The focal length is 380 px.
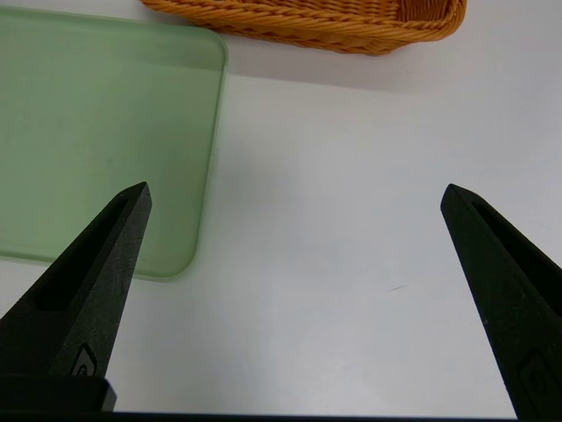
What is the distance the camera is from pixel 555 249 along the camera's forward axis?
15.38 inches

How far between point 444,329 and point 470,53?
295 millimetres

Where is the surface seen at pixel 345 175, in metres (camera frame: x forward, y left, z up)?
(0.395, -0.066, 0.036)

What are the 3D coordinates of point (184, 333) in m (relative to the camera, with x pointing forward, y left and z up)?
(0.362, 0.093, -0.119)

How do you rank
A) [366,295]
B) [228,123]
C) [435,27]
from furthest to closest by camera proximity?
1. [228,123]
2. [366,295]
3. [435,27]

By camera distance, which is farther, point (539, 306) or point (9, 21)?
point (9, 21)

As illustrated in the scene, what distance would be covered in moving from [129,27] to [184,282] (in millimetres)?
283

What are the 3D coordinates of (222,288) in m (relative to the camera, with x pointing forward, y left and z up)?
(0.371, 0.058, -0.076)

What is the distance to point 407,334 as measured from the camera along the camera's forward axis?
0.370 metres

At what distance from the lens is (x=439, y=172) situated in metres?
0.400

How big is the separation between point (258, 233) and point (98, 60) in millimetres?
258

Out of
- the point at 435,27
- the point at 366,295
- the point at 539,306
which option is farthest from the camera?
the point at 366,295

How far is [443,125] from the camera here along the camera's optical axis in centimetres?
40.9

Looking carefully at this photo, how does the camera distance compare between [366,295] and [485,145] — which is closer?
[366,295]

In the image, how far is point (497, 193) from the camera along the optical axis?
39.8 centimetres

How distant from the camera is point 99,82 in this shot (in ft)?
1.309

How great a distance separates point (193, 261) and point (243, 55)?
0.227m

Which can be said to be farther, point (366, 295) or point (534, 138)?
point (534, 138)

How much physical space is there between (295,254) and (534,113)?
0.296m

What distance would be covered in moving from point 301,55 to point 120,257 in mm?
376

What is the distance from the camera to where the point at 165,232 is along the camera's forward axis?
0.376 m

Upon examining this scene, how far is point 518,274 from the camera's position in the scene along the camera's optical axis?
0.084 metres

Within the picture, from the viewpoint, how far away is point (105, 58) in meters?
0.404
